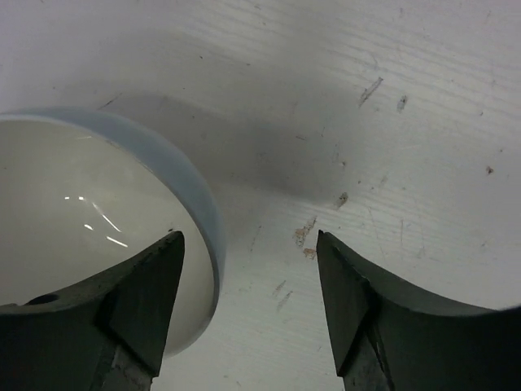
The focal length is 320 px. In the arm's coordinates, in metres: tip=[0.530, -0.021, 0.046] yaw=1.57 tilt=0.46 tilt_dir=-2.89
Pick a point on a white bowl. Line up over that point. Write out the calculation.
White bowl: at (96, 186)
Going straight down, the gripper lands at: (256, 222)
Error right in the image ≈ -0.087 m
Error up in the image ≈ 0.018 m
Image right, in the arm's axes = (cos(yaw), sin(yaw)) = (cos(1.57), sin(1.57)) = (0.001, 1.000)
Image up, in the arm's axes = (-sin(yaw), cos(yaw)) = (-1.000, 0.001)
Move = error right × image right + error up × image up = -0.087 × (0.001, 1.000) + 0.018 × (-1.000, 0.001) = (-0.018, -0.087) m
New position = tip + move = (0.530, -0.021) + (-0.018, -0.087) = (0.512, -0.108) m
Distance to move = √((-0.018)² + (-0.087)²) = 0.089 m
Lined up before moving (within 0.02 m)? 0.089 ≥ 0.02, so no
